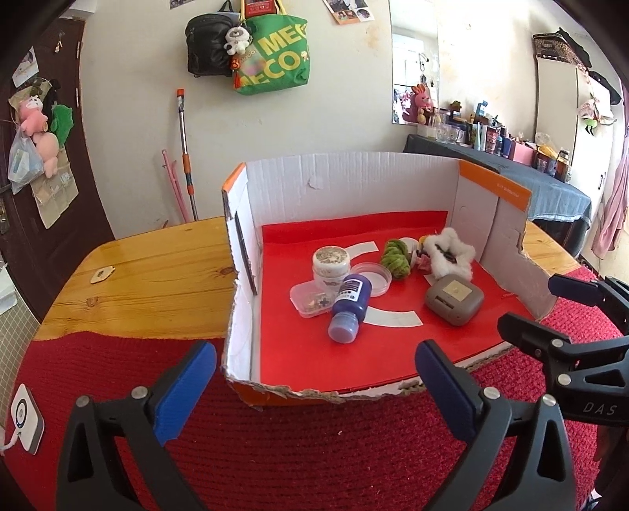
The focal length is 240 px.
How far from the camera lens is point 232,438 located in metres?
0.121

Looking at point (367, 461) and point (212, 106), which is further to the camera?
point (212, 106)

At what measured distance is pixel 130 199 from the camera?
3.457 feet

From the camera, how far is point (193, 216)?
45.12 inches

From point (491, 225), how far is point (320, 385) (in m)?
0.252

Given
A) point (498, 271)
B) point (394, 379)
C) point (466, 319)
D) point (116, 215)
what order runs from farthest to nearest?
point (116, 215) > point (498, 271) > point (466, 319) > point (394, 379)

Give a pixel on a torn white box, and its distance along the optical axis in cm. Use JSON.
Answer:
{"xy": [354, 184], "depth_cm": 25.8}

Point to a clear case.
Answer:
(309, 300)

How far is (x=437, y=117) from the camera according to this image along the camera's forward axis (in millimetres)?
927

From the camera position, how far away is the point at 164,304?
0.735 feet

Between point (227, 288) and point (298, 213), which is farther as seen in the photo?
point (298, 213)

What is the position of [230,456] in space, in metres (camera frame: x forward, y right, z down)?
(0.110, -0.052, 0.114)

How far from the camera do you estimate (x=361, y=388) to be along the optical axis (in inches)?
5.52

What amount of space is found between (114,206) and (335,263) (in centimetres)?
155.3

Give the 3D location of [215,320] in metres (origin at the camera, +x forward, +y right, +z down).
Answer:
(0.207, -0.092, 0.044)

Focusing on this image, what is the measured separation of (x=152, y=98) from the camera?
75.5 centimetres

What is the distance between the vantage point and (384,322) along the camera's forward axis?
18.8cm

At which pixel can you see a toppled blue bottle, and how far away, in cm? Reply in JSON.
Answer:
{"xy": [348, 308], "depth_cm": 17.4}

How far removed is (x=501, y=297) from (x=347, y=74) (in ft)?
3.917

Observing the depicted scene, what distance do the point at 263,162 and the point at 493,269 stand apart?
11.24 inches
